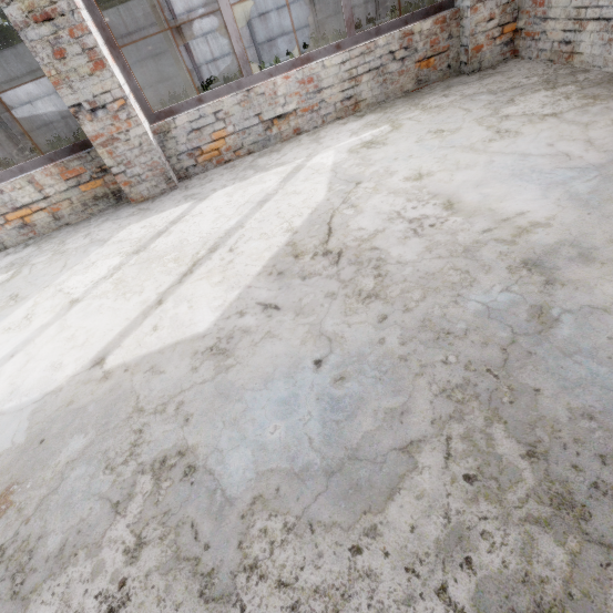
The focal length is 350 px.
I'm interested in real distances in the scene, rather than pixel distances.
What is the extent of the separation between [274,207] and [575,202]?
228 cm

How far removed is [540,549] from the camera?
45.5 inches

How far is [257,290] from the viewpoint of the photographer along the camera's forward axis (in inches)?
97.4

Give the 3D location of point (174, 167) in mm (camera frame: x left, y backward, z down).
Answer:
(1659, -4380, -1749)

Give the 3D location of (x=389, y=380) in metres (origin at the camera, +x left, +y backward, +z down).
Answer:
(-0.40, -1.71, 0.35)

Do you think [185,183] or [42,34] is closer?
[42,34]

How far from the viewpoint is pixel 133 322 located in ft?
8.59

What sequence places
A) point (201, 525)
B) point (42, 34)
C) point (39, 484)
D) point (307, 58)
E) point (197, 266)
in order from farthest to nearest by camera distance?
point (307, 58), point (42, 34), point (197, 266), point (39, 484), point (201, 525)

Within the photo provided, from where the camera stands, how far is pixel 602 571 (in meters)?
1.08

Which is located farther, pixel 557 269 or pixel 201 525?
pixel 557 269

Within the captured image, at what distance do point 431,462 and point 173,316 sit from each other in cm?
190

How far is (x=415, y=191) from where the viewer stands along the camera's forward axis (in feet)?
9.26

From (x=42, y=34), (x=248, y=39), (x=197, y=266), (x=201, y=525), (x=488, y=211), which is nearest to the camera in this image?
(x=201, y=525)

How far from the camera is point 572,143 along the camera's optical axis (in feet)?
8.81

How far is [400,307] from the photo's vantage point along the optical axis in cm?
201

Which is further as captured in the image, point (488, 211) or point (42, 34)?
point (42, 34)

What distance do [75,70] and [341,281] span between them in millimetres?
3493

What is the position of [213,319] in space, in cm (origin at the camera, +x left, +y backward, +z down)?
(63, -238, 8)

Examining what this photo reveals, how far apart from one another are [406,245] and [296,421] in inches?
54.2

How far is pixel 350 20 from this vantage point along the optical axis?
396 centimetres

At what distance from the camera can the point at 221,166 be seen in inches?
177

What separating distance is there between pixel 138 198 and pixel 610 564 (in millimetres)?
4872

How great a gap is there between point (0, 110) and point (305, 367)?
20.3 meters
